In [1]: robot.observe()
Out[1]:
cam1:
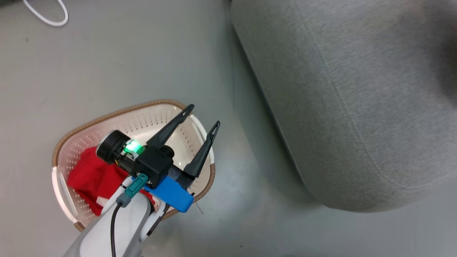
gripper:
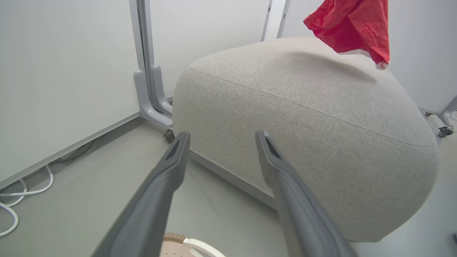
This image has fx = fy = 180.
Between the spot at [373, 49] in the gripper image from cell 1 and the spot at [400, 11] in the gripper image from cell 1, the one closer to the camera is the spot at [373, 49] in the gripper image from cell 1.
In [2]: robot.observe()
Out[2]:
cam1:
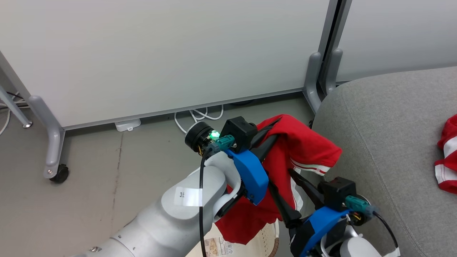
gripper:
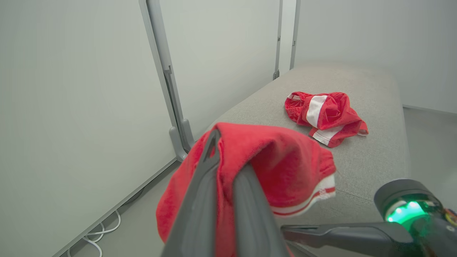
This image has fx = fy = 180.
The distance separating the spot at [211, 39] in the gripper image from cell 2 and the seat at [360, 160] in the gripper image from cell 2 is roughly 77.5 centimetres.
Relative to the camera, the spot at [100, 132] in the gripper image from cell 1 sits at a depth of 56.9 centimetres.
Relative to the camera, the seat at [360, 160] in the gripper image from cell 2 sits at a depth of 37.9 centimetres.
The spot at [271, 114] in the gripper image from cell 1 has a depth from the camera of 32.2 centimetres.
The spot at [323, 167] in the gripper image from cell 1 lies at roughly 29.8 centimetres from the camera.
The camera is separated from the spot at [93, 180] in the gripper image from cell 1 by 50.6 centimetres.
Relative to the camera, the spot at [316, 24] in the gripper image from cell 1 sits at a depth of 37.5 centimetres.
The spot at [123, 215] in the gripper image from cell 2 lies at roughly 70.1 centimetres from the camera.
